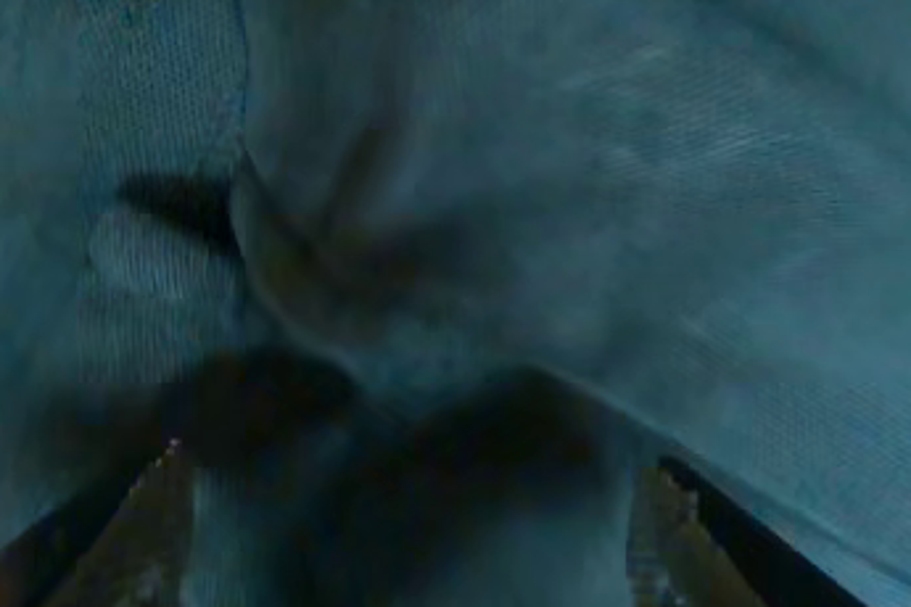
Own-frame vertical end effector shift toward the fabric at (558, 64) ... up
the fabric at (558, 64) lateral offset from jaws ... right: 0.8 inches
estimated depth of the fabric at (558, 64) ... 4.6 inches
